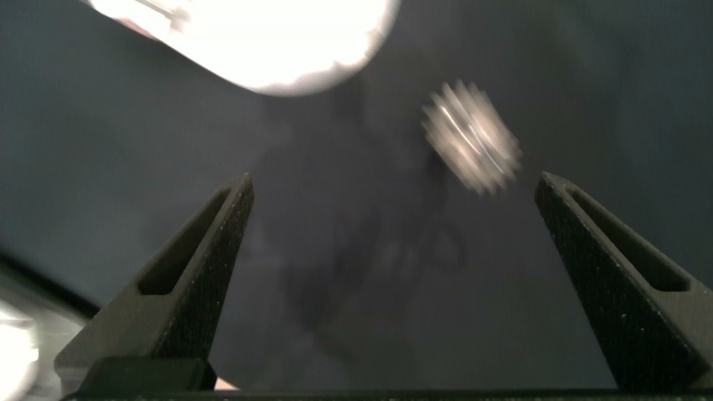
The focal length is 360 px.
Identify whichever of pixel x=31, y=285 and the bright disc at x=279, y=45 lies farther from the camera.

Pixel x=31, y=285.

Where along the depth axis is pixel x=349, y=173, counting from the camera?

Roughly 23.8 cm.

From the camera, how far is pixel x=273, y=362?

Roughly 28.1 cm.

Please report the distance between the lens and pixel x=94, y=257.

Roughly 24.5 cm.

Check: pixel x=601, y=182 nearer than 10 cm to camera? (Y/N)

N.

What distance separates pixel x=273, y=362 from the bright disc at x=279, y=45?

Roughly 22.9 cm.

